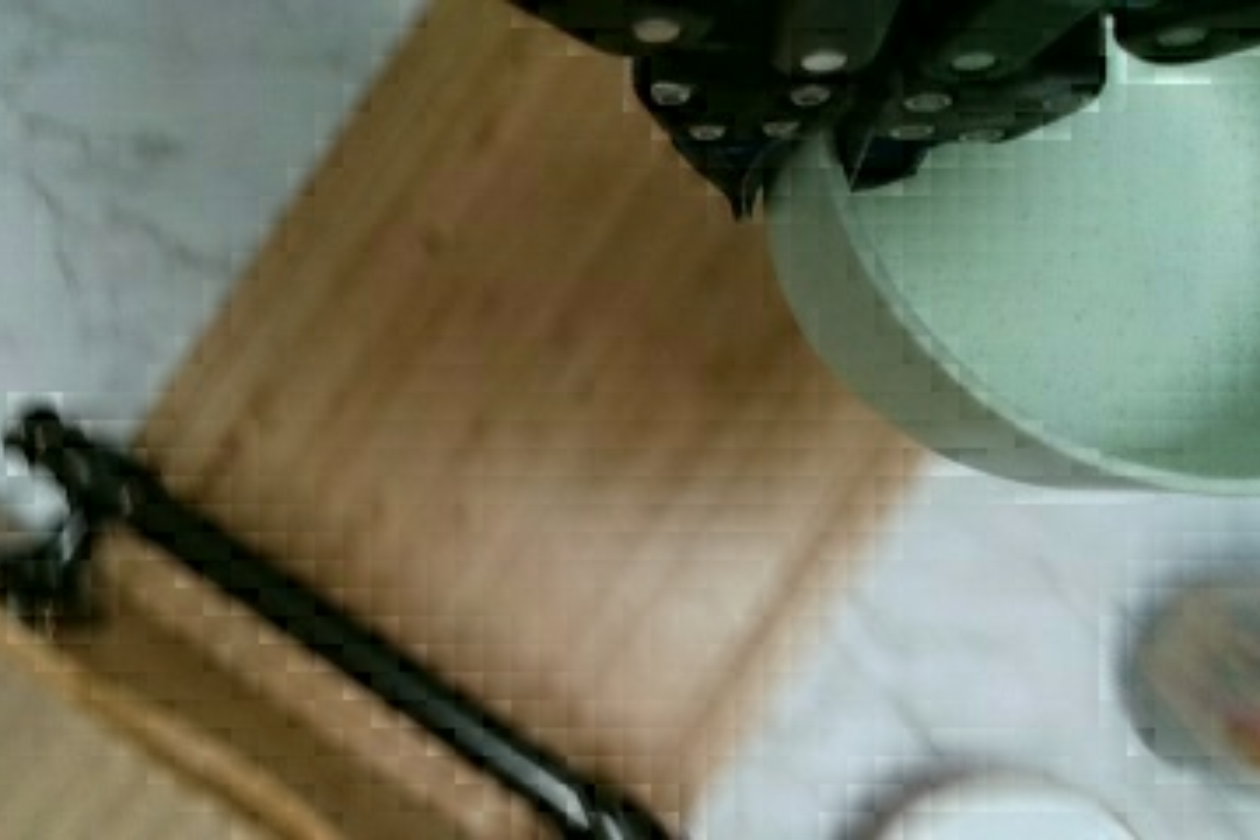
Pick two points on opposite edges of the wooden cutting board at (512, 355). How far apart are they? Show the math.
Real size ≈ 28.5 cm
Edge pixels: (295, 207), (842, 579)
Size in pixels = √((842 - 295)² + (579 - 207)²) = 662 px
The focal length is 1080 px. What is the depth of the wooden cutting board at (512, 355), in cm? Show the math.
Distance from the camera = focal length · real size / size in pixels = 1080 · 28.5 / 662 = 46.5 cm
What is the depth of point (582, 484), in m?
0.458
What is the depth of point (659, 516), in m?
0.456
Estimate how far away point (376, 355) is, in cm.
46.8
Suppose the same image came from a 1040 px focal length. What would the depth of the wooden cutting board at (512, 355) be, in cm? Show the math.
Distance from the camera = focal length · real size / size in pixels = 1040 · 28.5 / 662 = 44.8 cm
